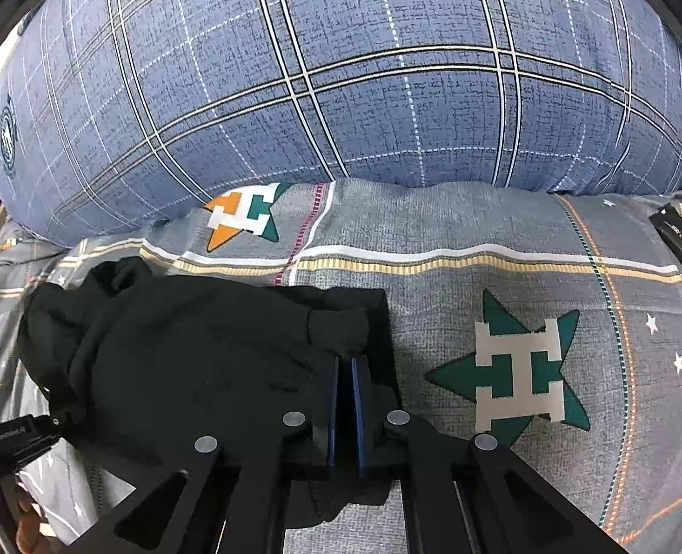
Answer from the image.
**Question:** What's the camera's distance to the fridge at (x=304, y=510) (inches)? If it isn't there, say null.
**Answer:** null

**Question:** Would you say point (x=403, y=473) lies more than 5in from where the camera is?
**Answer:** no

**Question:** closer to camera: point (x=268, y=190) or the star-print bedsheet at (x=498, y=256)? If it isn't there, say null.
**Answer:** The star-print bedsheet at (x=498, y=256), by the look of it.

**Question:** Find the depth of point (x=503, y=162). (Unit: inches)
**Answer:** About 8.0in from the camera.

